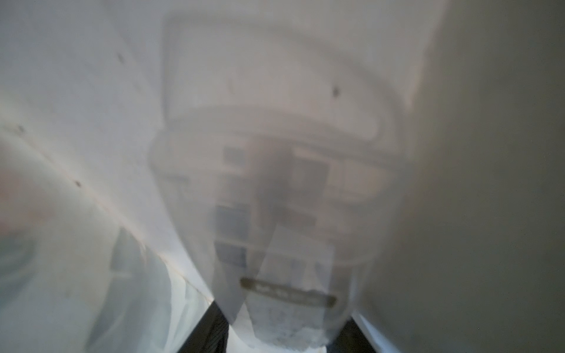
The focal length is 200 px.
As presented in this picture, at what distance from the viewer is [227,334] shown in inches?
3.37
